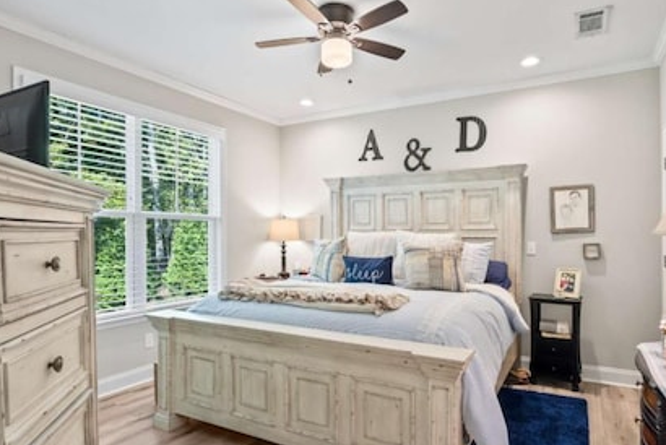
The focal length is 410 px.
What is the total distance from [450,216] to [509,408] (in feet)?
5.91

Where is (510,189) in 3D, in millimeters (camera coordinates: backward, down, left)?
(-3636, -301, -1637)

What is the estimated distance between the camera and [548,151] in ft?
11.8

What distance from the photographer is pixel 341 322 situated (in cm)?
218

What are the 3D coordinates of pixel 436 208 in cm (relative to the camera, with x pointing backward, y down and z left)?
(-403, -13, -105)

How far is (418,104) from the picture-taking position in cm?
425

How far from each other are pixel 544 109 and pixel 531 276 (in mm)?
1526

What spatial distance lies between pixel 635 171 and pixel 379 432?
2976 millimetres

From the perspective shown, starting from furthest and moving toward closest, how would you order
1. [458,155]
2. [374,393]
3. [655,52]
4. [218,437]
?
[458,155] → [655,52] → [218,437] → [374,393]

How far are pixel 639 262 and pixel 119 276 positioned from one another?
14.0ft

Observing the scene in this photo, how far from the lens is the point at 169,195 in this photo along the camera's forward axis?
12.8 feet

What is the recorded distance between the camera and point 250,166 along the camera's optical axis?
15.6 feet

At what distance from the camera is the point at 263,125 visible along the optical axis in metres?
4.95

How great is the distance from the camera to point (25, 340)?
2.59 ft

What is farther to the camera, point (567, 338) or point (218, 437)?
point (567, 338)

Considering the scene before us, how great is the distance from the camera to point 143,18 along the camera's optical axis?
9.17ft

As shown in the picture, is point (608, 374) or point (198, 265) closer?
point (608, 374)

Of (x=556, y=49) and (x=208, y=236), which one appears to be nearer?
(x=556, y=49)

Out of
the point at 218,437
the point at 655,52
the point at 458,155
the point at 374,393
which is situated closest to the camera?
the point at 374,393

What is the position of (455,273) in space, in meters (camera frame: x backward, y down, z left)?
(-3.05, 0.40, -0.95)

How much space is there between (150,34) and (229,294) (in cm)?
193

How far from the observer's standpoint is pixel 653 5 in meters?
2.45

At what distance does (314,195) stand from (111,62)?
2378 mm
